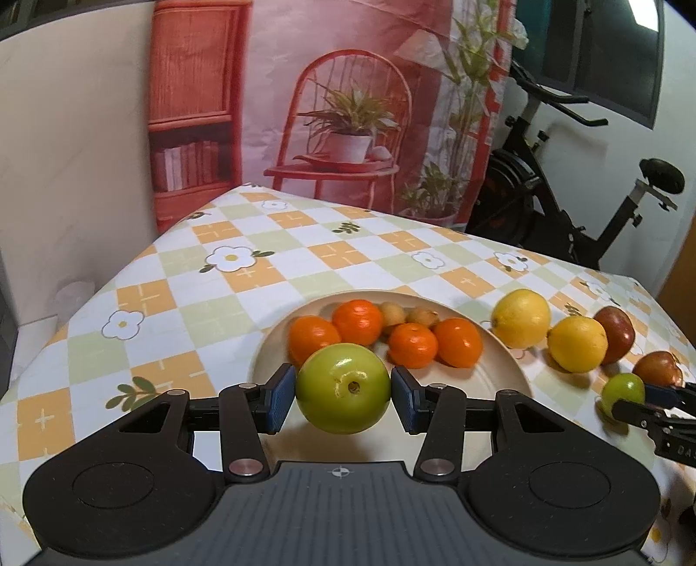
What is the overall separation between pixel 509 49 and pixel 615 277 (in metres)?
1.038

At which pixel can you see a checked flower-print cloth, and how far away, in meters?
(217, 279), 0.307 meters

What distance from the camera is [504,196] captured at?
125.2cm

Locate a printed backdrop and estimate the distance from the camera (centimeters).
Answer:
[349, 109], 77.8 centimeters

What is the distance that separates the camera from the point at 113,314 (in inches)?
9.50

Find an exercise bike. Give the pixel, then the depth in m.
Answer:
(547, 206), 1.119 m

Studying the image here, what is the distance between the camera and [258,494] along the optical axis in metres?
0.051

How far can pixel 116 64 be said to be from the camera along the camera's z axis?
56.9 centimetres

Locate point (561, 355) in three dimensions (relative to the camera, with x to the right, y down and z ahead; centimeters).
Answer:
(20.7, 5.7, 25.2)

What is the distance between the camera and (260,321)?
0.880 feet

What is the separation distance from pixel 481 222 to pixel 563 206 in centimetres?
44.8

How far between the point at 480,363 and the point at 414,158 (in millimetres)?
926

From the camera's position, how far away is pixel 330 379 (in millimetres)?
137

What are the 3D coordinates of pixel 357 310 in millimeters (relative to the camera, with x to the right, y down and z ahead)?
(12, 11, 236)

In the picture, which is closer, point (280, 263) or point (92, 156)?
point (280, 263)

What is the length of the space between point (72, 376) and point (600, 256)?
1.476 metres

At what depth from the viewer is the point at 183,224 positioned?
39.9 cm

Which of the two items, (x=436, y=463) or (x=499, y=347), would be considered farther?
(x=499, y=347)

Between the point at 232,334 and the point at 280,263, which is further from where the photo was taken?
the point at 280,263

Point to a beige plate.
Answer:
(500, 374)

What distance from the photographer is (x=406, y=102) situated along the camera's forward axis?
85.6 centimetres

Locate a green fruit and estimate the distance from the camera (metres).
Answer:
(342,386), 0.136 metres
